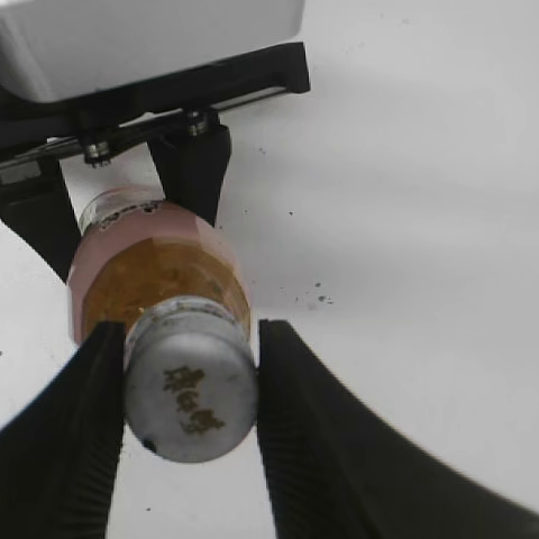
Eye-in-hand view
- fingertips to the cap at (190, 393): 1.0 centimetres.
